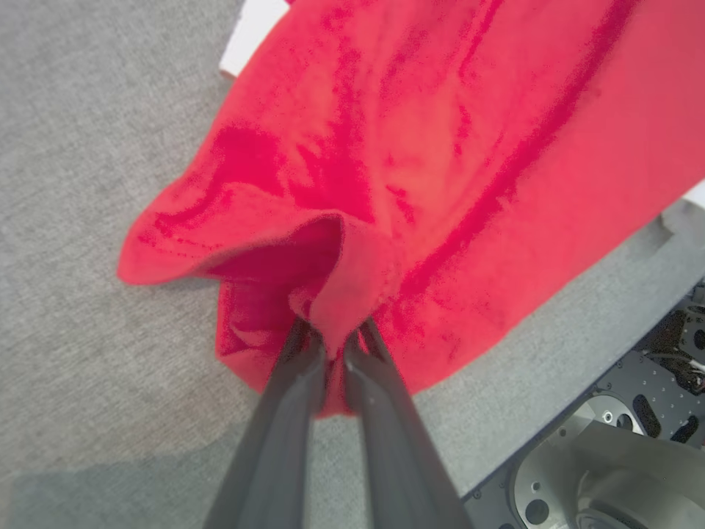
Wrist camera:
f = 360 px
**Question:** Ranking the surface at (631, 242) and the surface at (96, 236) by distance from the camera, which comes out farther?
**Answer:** surface at (631, 242)

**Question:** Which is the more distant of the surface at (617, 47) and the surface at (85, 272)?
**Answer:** surface at (617, 47)

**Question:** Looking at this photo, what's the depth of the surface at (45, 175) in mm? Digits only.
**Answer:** 107

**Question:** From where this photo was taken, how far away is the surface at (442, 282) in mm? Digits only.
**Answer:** 126

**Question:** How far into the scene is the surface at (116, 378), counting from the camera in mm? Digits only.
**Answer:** 109

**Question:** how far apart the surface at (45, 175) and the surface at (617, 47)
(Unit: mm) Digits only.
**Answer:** 208

